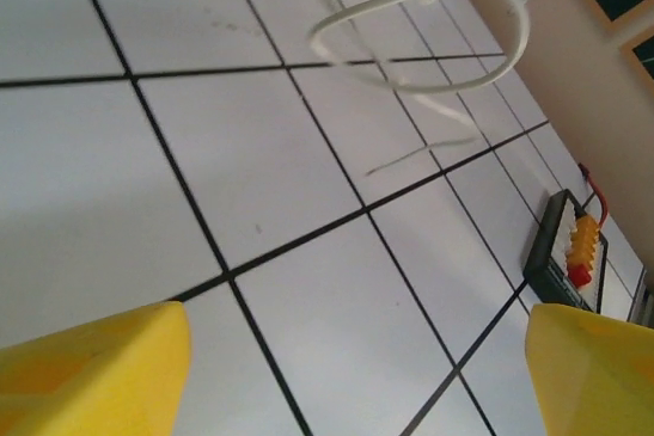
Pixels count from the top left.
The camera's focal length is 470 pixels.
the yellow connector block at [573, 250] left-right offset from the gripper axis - 0.183 meters right
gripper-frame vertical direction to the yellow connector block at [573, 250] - down
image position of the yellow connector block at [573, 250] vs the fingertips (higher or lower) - higher
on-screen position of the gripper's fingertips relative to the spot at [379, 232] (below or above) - below
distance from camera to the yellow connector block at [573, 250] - 0.389 meters
